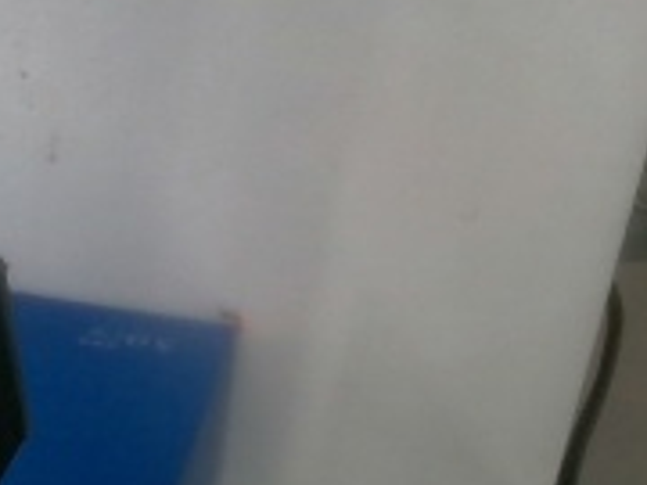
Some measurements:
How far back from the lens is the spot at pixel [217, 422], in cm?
approx. 28.4 cm
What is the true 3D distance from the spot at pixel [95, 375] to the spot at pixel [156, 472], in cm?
approx. 5.6 cm
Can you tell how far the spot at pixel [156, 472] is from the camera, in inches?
approx. 8.4 in
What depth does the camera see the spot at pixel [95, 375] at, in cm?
approx. 25.7 cm
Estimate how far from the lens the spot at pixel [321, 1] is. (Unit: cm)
approx. 28.0 cm
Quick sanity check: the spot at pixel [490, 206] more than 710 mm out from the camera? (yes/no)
no
